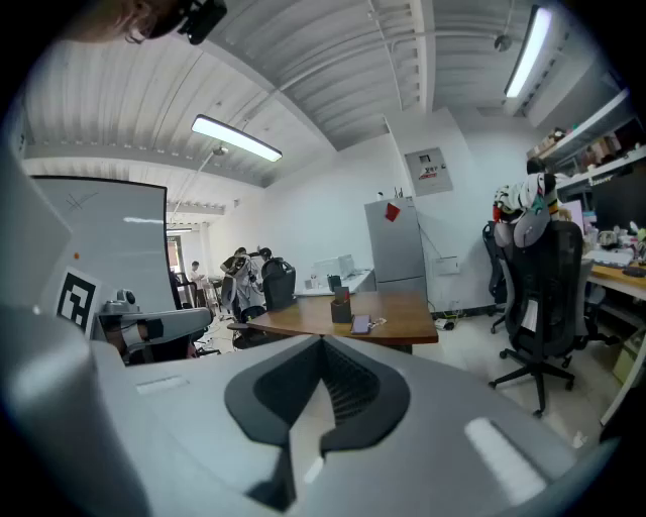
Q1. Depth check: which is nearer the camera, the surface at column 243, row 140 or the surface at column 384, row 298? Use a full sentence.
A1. From the camera's viewpoint, the closer of the surface at column 243, row 140 and the surface at column 384, row 298 is the surface at column 384, row 298.

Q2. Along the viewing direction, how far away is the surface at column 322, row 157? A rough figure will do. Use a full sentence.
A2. The camera is separated from the surface at column 322, row 157 by 2.3 metres.

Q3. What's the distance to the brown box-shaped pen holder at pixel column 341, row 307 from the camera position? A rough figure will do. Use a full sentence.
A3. The estimated depth of the brown box-shaped pen holder at pixel column 341, row 307 from the camera is 0.7 metres.

